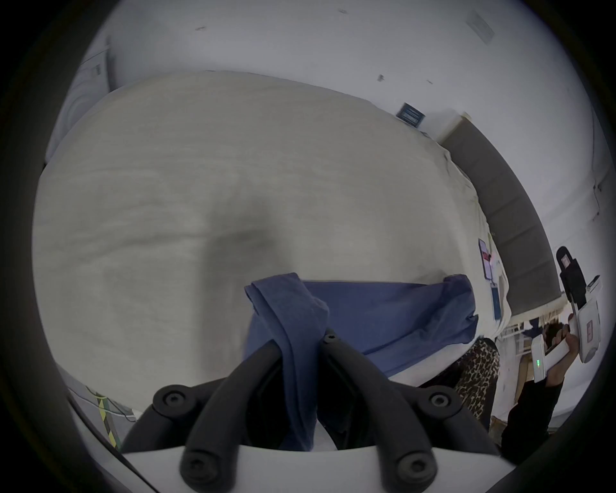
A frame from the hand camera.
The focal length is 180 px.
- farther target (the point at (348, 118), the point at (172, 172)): the point at (348, 118)
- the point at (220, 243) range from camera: 0.241 m
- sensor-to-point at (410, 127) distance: 0.816 m
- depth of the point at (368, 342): 0.241 m
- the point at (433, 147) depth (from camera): 0.765 m
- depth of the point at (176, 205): 0.238 m
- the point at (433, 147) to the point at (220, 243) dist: 1.128 m
